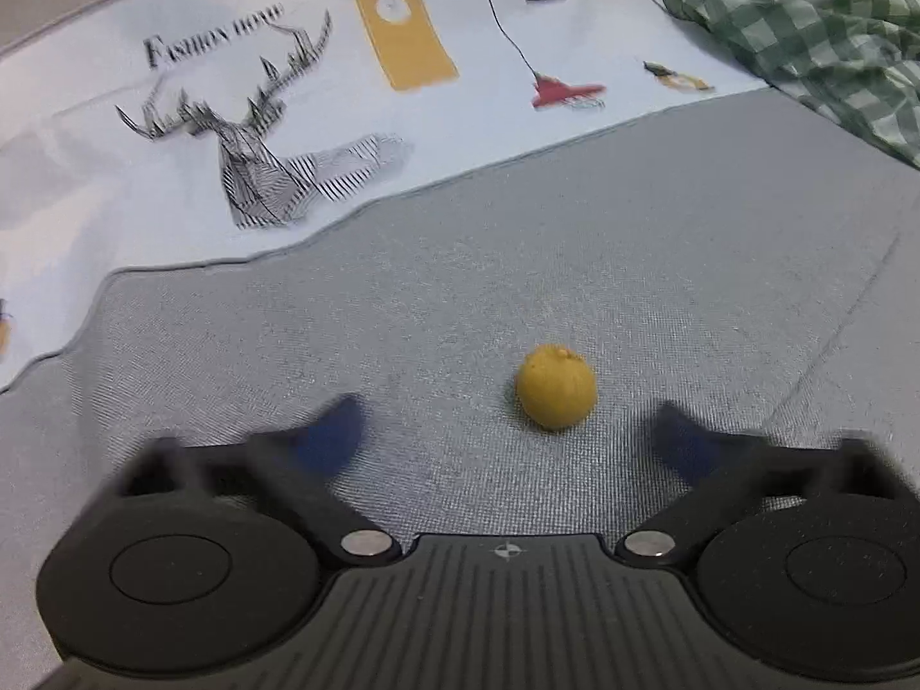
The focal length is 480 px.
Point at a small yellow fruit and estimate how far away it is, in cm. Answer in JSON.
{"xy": [557, 387], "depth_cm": 14.1}
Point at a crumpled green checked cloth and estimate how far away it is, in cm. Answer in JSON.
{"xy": [835, 28], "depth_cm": 40.6}
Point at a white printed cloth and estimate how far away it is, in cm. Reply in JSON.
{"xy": [192, 73], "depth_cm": 29.5}
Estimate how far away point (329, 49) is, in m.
0.33
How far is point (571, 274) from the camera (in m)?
0.20
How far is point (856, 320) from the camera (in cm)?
18.9
